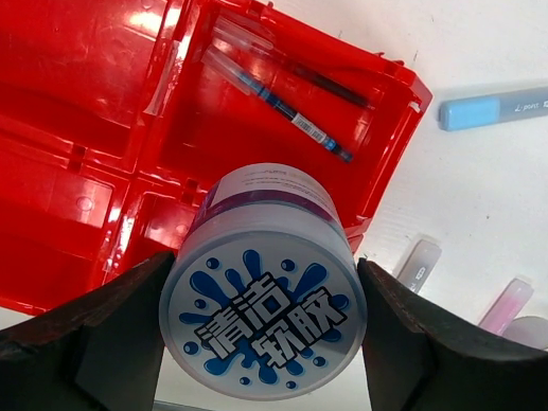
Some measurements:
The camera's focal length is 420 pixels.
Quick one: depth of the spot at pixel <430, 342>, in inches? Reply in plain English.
The estimated depth of the spot at pixel <430, 342> from the camera is 2.9in.

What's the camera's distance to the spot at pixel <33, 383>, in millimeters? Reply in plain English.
Seen from the camera, the spot at pixel <33, 383> lies at a depth of 64mm.

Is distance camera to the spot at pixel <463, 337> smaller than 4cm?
no

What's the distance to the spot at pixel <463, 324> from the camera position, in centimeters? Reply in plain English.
The estimated depth of the spot at pixel <463, 324> from the camera is 8.2cm.

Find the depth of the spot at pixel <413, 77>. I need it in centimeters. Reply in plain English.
The depth of the spot at pixel <413, 77> is 26.0cm.

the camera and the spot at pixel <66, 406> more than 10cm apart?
no

